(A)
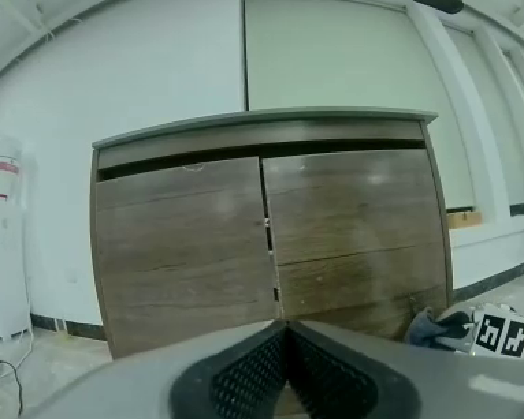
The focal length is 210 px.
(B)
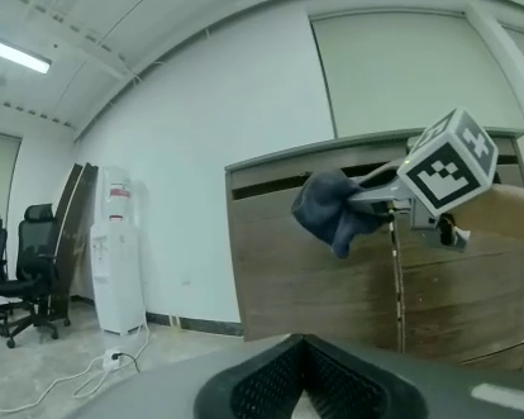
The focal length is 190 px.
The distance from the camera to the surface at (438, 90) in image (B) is 87.4 centimeters.
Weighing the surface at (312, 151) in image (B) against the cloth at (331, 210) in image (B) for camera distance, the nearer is the cloth at (331, 210) in image (B).
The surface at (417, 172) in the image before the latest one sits 35.7 centimeters from the camera.
